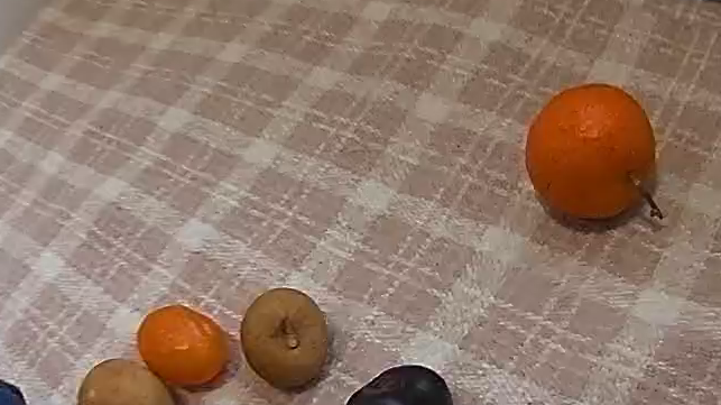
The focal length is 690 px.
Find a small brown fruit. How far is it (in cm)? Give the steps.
Position in the image: (280, 329)
Opposite edges: (284, 287), (284, 387)
Size in pixels = 387 − 287 = 100 px
Physical size ≈ 2.8 cm
Depth = focal length × physical size / size in pixels = 690 × 2.8 / 100 = 19.3 cm
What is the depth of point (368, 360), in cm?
19.2
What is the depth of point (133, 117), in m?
0.28
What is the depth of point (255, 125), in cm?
25.5
